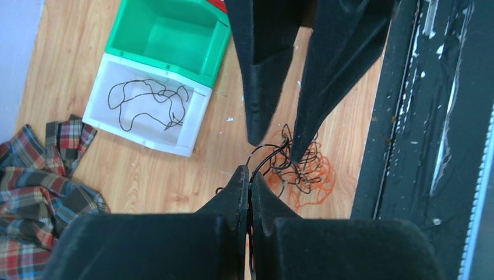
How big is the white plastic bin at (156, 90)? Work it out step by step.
True span ≈ 18.7 cm
Edge pixels: (92, 87), (200, 123)
Span in pixels = √((200 − 92)² + (123 − 87)²) = 114 px
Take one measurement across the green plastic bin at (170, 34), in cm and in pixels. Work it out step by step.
True span ≈ 18.4 cm
Edge pixels: (117, 13), (224, 49)
Span in pixels = √((224 − 117)² + (49 − 13)²) = 113 px
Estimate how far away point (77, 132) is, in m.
0.49
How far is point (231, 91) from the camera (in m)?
0.44
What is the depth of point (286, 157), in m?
0.42
